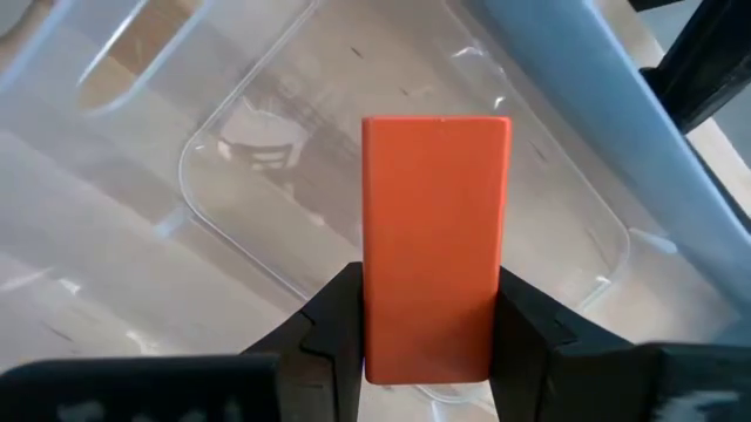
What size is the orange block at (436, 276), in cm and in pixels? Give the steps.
Actual size: about 5.8 cm
Endpoints: (436, 116), (436, 382)
Size in pixels = 382 - 116 = 266 px
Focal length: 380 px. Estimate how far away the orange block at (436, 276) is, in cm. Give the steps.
Depth = focal length * actual size / size in pixels = 380 * 5.8 / 266 = 8.3 cm
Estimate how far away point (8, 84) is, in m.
0.128
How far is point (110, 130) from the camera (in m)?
0.136
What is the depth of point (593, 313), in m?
0.187
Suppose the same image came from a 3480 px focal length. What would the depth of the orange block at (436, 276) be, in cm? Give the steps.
Depth = focal length * actual size / size in pixels = 3480 * 5.8 / 266 = 75.9 cm
